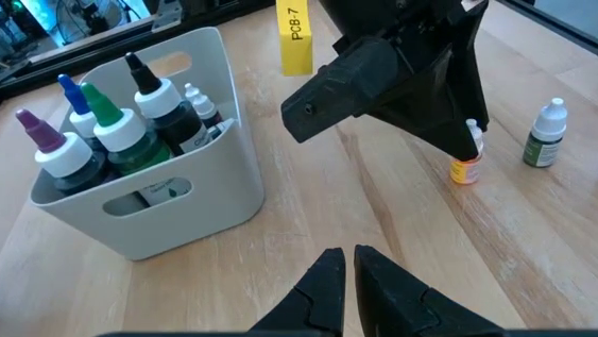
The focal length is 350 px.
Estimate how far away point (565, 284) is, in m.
0.186
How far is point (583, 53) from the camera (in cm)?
30.5
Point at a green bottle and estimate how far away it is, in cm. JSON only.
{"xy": [137, 150], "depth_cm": 21.8}
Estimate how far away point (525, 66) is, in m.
0.313
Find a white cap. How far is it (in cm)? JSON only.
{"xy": [64, 161], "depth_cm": 20.6}
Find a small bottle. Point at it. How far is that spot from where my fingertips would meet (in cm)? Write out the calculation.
Where the fingertips would meet: at (345, 256), depth ~ 11.0 cm
Small bottle: at (548, 131), depth ~ 21.5 cm
Ahead = object depth - fingertip depth = 21.5 - 11.0 = 10.5 cm
Right of the fingertips ~ 13.8 cm
Down from the fingertips ~ -6.0 cm
Total distance = sqrt(ahead**2 + right**2 + down**2) = sqrt(10.5**2 + 13.8**2 + (-6.0)**2) = 18.3 cm
